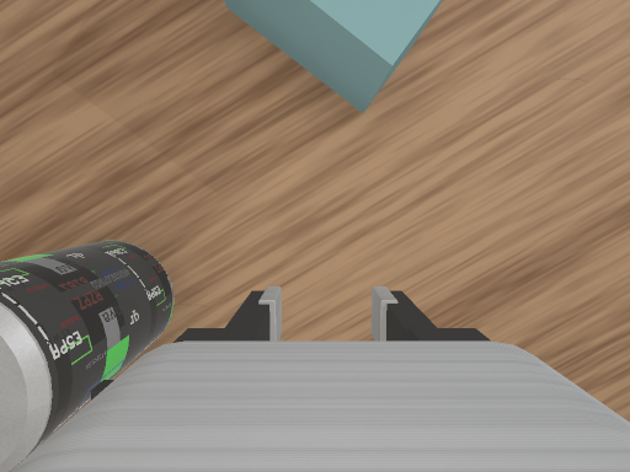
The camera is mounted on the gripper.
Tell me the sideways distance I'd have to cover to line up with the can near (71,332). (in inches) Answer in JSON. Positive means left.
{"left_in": 3.8}
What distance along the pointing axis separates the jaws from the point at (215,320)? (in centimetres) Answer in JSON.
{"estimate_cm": 5.4}
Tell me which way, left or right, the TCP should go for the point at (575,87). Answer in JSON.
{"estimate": "right"}
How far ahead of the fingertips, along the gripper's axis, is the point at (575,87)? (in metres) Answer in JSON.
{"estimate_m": 0.056}
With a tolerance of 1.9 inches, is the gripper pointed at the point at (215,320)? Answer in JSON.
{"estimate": false}
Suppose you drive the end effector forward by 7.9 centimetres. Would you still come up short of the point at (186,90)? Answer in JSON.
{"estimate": false}
